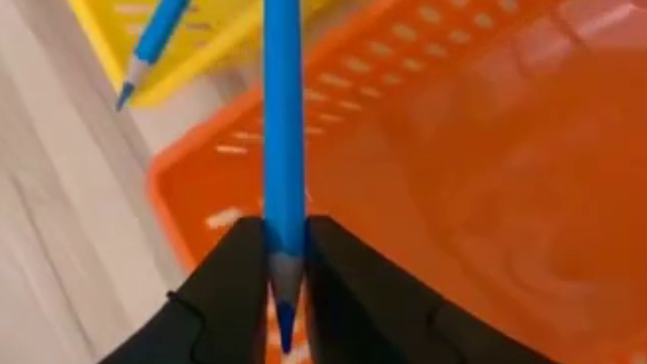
Q1. Relative to the camera, is the spot at x=220, y=283 farther off than the blue pencil at x=279, y=52? True or false?
A1. false

Q2. What's the straight distance from the blue pencil at x=279, y=52 over to the spot at x=86, y=238? Roughly is fine.
A2. 18 centimetres

Q3. What's farther from the viewpoint: the spot at x=155, y=54 or the spot at x=117, y=226?
A3. the spot at x=117, y=226

Q4. Depth reading at the spot at x=632, y=337? Roughly is fine.
A4. 18 centimetres

Q5. hey which is further back, the spot at x=66, y=281 or the spot at x=163, y=208
A5. the spot at x=66, y=281

Q6. What is the distance between the camera and the spot at x=86, y=238? Roughly is fine.
A6. 25 centimetres

Q7. How far from the spot at x=66, y=281 is the spot at x=163, y=208? Roughly is fine.
A7. 12 centimetres

